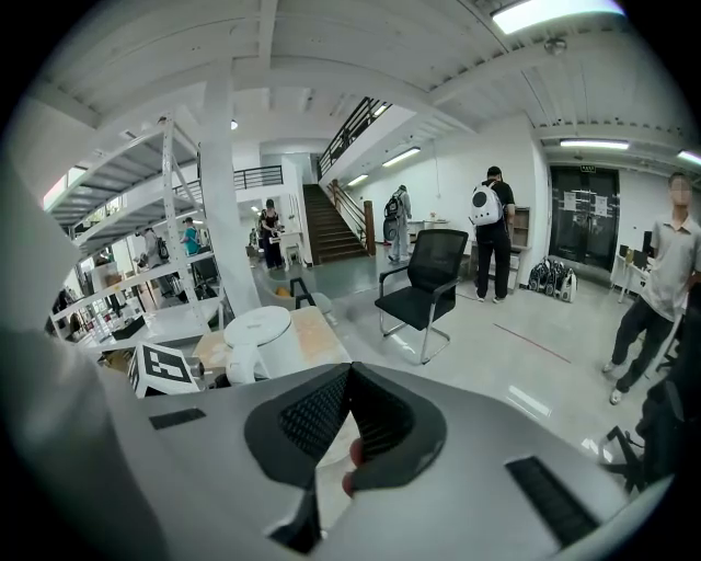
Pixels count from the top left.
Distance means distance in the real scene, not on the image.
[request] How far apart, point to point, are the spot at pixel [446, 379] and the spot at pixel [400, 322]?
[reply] ~77 centimetres.
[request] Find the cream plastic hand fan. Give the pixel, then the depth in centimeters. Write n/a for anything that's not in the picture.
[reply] n/a
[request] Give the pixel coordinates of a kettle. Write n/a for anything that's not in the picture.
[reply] [262, 341]
